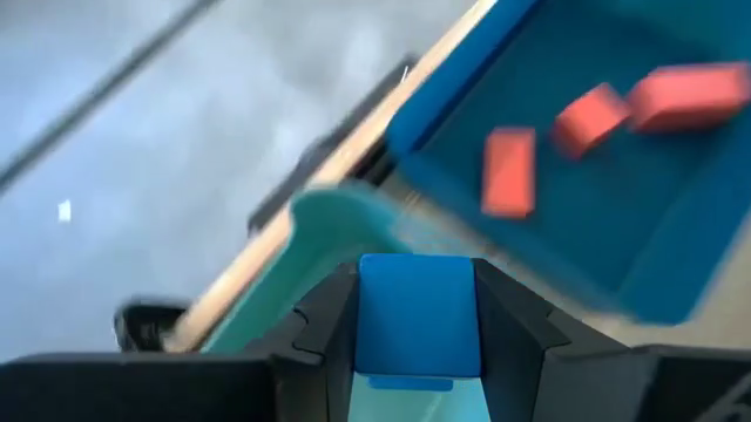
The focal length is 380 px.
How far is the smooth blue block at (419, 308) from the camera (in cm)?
8.6
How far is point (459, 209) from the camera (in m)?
0.24
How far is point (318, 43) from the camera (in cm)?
137.5
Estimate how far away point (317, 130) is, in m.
1.26
